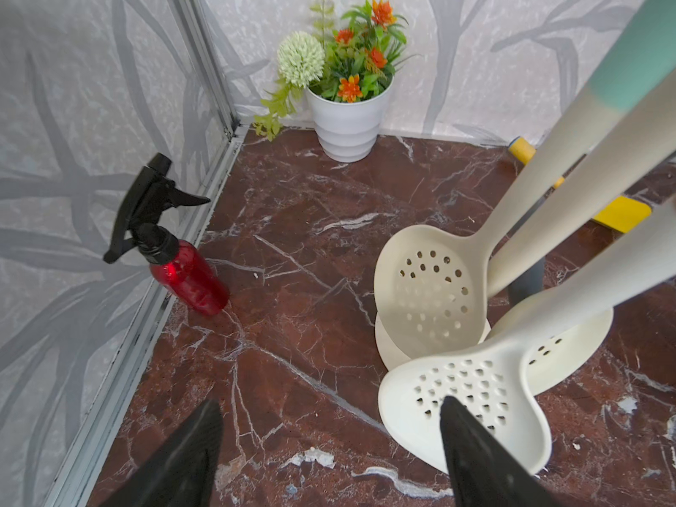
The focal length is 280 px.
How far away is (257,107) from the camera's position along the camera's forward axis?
550 mm

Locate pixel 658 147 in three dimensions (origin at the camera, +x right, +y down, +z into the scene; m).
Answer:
(0.112, -0.035, 0.102)

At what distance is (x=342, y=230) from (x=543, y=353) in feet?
0.899

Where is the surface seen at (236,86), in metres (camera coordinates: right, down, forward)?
(-0.188, -0.288, 0.519)

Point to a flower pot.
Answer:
(348, 123)

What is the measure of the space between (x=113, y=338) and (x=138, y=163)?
8.97 inches

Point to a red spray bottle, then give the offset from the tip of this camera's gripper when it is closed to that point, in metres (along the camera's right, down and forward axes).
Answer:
(187, 271), offset (-0.154, -0.032, 0.196)

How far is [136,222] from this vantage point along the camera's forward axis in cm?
23.2

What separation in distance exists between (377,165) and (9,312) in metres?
0.479

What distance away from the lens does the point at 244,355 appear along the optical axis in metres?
0.342

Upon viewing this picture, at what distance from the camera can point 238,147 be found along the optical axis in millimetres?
508

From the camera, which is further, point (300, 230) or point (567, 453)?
point (300, 230)

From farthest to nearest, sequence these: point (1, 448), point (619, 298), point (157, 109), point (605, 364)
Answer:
1. point (157, 109)
2. point (605, 364)
3. point (1, 448)
4. point (619, 298)

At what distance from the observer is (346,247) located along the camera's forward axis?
1.344 feet

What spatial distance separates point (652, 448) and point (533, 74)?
463mm

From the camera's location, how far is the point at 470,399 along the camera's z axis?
0.607 feet

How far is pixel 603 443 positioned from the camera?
29.9 centimetres

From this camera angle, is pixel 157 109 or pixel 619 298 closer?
pixel 619 298

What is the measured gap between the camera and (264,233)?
422 mm
